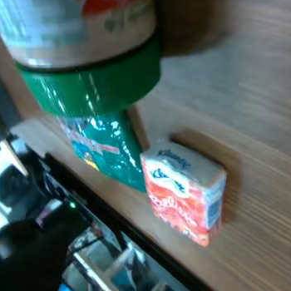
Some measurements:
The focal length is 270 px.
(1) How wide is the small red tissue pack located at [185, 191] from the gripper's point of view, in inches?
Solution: 2.5 inches
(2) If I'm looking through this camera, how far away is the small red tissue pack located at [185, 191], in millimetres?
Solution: 174 millimetres
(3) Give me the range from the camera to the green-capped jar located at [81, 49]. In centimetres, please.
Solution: 10.1 centimetres
